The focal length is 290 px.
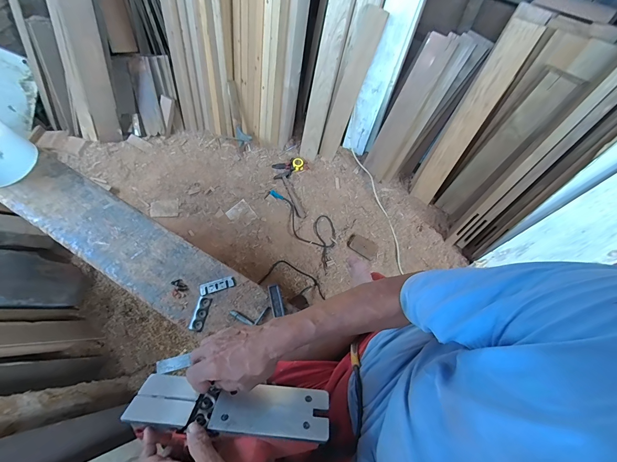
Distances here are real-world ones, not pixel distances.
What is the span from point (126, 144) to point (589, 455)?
1.935 m

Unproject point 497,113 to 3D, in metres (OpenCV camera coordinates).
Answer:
(0.726, -0.450, 1.130)

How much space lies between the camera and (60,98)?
5.035 ft

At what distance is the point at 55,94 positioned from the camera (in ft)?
5.011

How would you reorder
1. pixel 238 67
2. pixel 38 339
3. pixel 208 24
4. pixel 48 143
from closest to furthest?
pixel 38 339
pixel 208 24
pixel 238 67
pixel 48 143

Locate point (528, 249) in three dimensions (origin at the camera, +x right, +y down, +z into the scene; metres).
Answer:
(0.872, 0.072, 1.167)

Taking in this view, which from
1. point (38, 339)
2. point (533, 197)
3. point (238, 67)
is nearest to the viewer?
point (38, 339)

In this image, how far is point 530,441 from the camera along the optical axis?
0.207m

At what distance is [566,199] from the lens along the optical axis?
105.5 centimetres

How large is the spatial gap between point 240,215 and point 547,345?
1408 mm

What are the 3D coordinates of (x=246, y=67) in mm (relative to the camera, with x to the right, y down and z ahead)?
(-294, -774, 1390)

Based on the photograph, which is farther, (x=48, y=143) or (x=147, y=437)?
(x=48, y=143)

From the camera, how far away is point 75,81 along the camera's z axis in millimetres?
1450

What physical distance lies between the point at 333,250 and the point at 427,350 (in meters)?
0.962

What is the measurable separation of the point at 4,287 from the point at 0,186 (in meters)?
0.359

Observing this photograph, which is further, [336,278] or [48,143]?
[48,143]

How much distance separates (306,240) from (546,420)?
124.7 cm

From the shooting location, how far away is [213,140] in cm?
168.3

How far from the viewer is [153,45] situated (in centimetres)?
173.9

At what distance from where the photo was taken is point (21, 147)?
862mm

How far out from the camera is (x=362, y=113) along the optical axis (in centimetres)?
147.3

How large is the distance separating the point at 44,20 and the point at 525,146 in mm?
2146

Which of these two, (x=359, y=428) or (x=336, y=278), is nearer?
(x=359, y=428)
